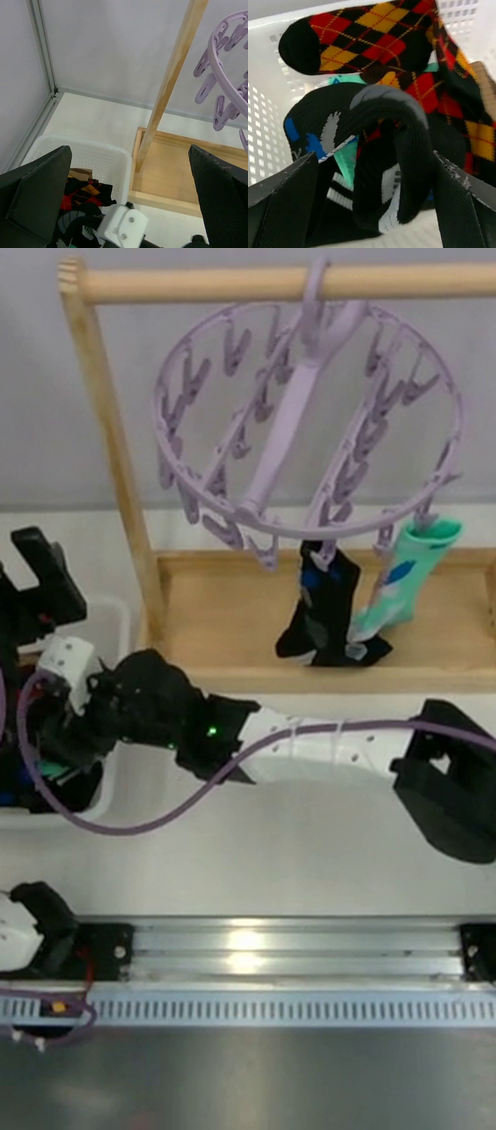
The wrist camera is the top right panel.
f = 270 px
The approach depth from the fingertips to the brown striped sock at <494, 95> is about 11.8 centimetres.
To center on the white perforated plastic basket at <251, 38>, the arm must translate left.
Compared with the jaws, the brown striped sock at <494, 95> is off to the right.
From the viewpoint of this photo, the white perforated plastic basket at <251, 38> is 26.7 centimetres away.
